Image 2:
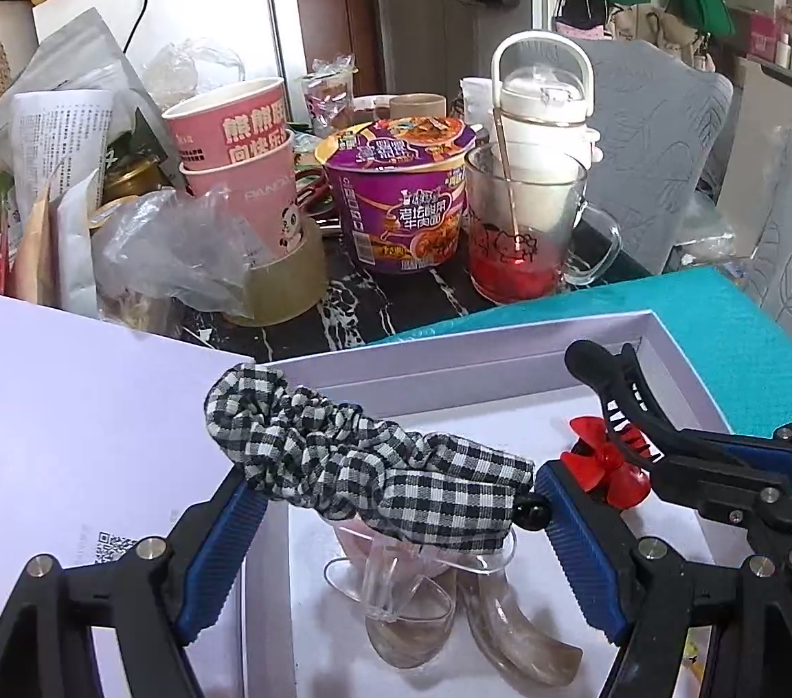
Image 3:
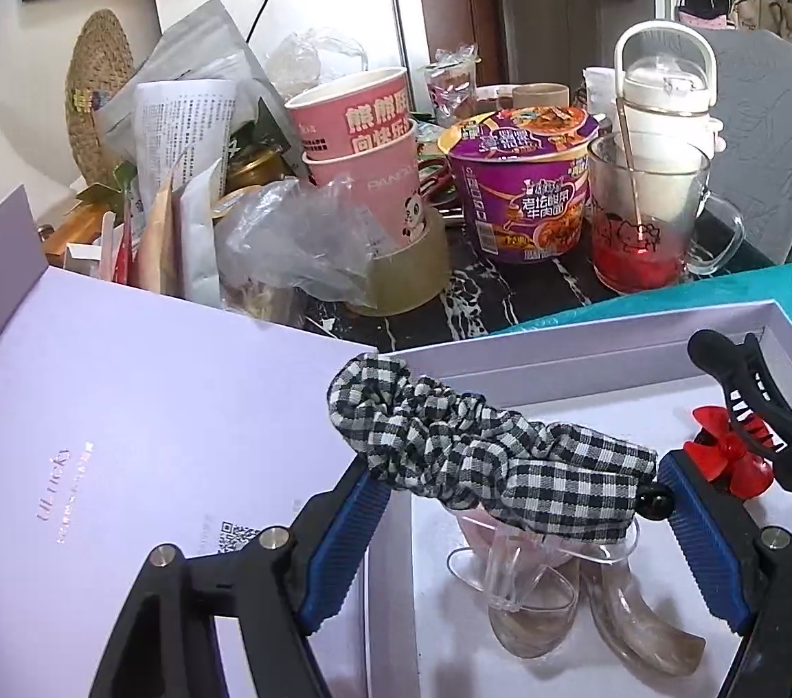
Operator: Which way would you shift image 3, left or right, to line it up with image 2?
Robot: left
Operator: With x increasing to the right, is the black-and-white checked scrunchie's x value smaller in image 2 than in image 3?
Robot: yes
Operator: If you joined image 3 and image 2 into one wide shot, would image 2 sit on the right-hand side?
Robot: yes
